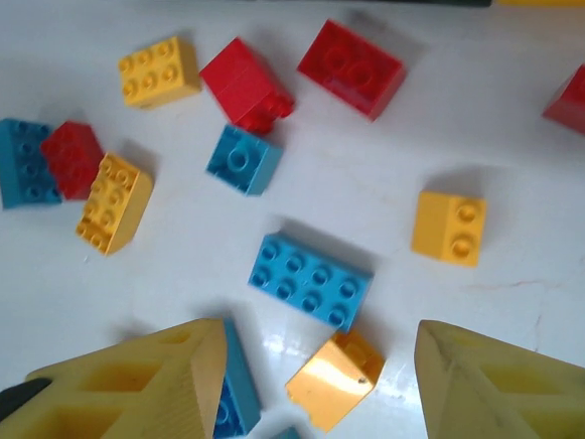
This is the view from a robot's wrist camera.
the yellow block at column 159, row 74 from gripper fingertips - 0.21 meters.
the yellow lego at column 340, row 374 left/right from fingers - Right: 0.01 meters.
gripper-frame vertical shift to the yellow lego at column 340, row 374 - Down: 0.10 meters.
left or right the red block at column 71, row 151 - Left.
